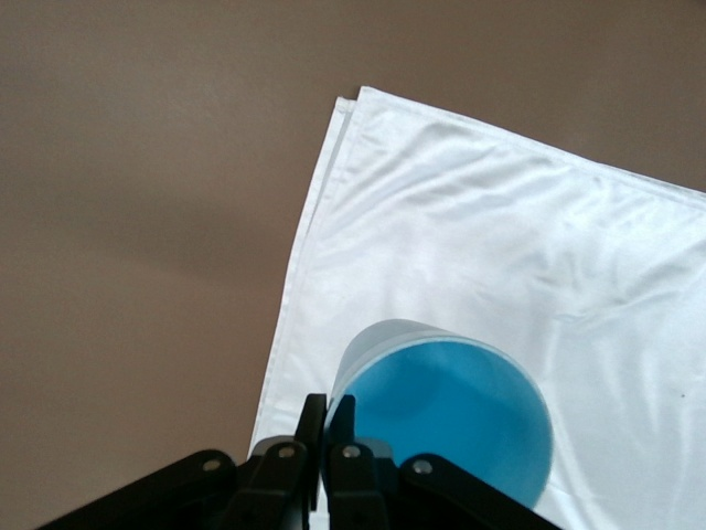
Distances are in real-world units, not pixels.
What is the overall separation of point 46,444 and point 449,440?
477 millimetres

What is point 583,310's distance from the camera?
43.8 cm

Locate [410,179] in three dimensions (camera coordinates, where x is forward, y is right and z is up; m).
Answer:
(0.404, 0.051, 0.085)

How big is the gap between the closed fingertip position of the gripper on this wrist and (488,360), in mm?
75

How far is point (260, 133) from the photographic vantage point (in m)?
0.395

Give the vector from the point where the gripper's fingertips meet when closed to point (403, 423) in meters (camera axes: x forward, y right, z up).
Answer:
(0.050, 0.034, -0.015)

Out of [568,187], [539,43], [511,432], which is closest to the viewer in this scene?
[511,432]

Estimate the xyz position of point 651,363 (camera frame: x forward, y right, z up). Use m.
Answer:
(0.453, 0.315, -0.100)

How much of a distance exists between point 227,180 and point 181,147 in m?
0.051

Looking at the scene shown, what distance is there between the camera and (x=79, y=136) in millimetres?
392

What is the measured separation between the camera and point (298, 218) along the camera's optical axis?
1.356ft

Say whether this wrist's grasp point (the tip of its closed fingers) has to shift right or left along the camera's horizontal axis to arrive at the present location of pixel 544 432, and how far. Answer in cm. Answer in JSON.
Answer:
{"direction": "right", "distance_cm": 7.9}

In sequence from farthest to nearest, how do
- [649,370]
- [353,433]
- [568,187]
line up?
[649,370] → [568,187] → [353,433]

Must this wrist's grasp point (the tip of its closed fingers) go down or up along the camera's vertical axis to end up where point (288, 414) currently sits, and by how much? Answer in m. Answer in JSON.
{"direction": "down", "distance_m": 0.094}

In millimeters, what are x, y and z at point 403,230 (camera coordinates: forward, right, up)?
(416, 45, 38)

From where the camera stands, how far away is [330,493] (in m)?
0.095

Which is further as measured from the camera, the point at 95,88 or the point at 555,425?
the point at 555,425

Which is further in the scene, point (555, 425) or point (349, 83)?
point (555, 425)

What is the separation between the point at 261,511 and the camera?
8.7 cm

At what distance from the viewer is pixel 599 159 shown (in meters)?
0.403

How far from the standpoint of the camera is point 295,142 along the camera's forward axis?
0.398 m

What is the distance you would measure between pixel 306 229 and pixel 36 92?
27.0 centimetres

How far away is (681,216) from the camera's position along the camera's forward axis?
41.7cm

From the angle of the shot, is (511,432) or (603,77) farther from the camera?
(603,77)

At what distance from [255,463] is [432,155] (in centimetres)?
33.8

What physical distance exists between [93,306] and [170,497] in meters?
0.400

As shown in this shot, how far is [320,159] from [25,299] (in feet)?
1.076
